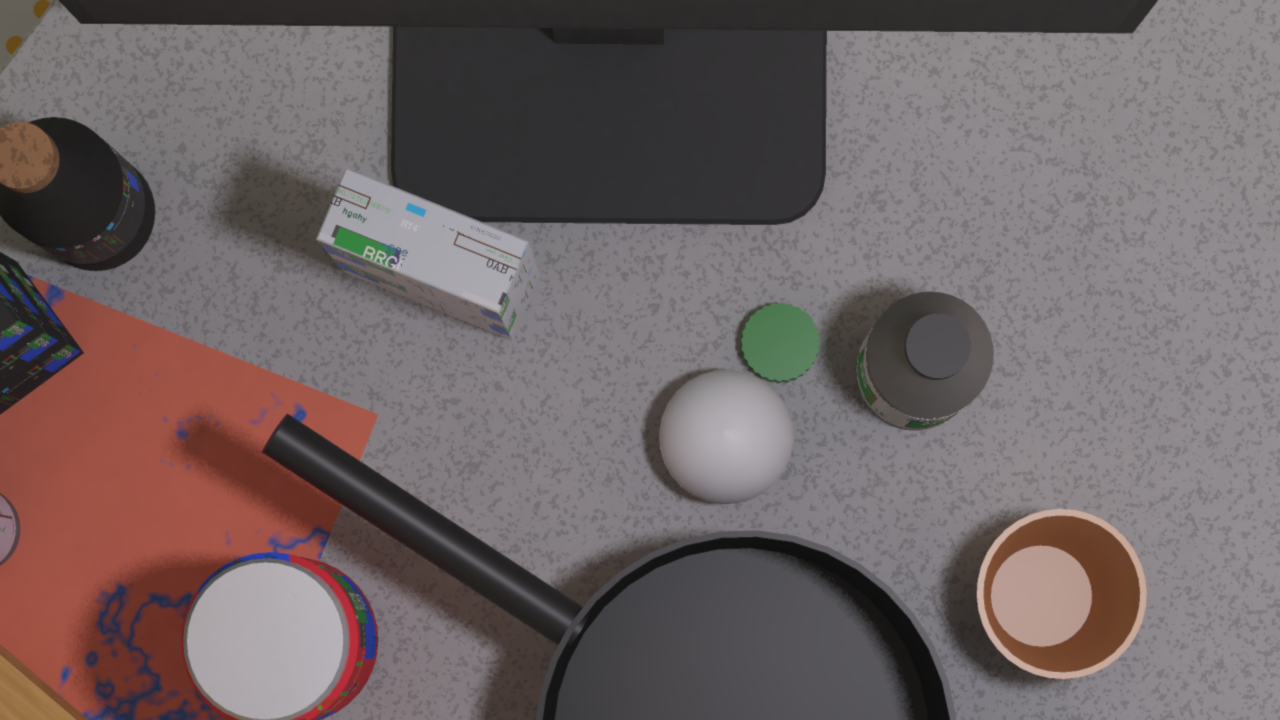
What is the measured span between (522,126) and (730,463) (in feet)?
0.69

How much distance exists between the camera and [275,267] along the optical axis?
1.94 meters

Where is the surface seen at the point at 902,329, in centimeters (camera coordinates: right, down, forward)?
(12.3, -1.4, 178.9)

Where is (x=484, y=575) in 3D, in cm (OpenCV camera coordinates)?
(-7.3, 10.2, 180.3)

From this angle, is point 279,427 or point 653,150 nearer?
point 279,427

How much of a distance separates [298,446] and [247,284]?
17.4 centimetres

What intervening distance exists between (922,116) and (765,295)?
121mm

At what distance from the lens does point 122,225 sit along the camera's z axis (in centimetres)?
185.5

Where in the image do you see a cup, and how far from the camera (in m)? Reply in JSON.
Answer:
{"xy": [1061, 593], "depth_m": 1.920}

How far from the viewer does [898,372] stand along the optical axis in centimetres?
179.1

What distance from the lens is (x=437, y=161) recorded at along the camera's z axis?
6.338 ft

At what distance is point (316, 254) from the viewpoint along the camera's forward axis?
1939 millimetres

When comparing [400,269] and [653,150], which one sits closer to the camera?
[400,269]

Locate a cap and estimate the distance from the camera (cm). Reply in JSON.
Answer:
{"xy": [780, 343], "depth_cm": 191.7}

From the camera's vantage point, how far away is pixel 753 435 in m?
1.87

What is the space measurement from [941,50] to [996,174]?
69mm

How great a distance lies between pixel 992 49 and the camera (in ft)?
6.38

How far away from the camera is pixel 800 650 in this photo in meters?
1.92
